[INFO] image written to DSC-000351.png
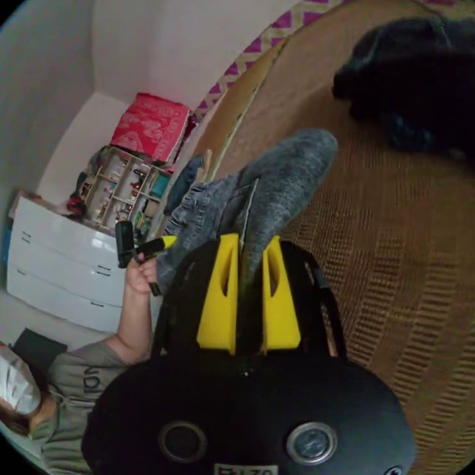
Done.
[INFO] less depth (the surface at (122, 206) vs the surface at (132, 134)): surface at (132, 134)
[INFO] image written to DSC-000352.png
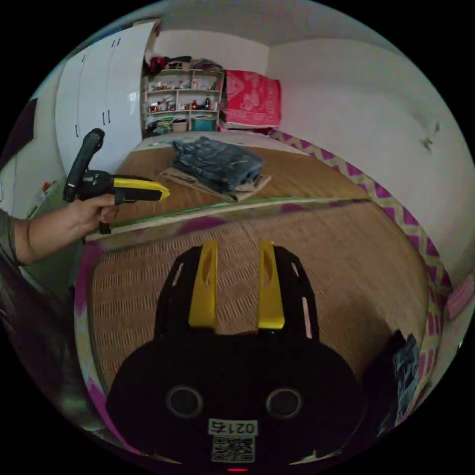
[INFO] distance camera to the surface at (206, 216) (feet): 1.5
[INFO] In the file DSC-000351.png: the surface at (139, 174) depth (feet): 8.8
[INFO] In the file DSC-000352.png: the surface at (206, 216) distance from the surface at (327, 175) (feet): 4.1
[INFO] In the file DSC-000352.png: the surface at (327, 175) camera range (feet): 3.5
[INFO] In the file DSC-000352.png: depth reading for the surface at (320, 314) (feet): 1.0
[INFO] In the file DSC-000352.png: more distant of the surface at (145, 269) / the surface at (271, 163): surface at (271, 163)
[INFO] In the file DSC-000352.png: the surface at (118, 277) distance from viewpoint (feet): 0.9
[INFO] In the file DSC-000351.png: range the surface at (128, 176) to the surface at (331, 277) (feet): 10.8
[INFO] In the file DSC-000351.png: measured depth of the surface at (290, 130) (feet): 1.3
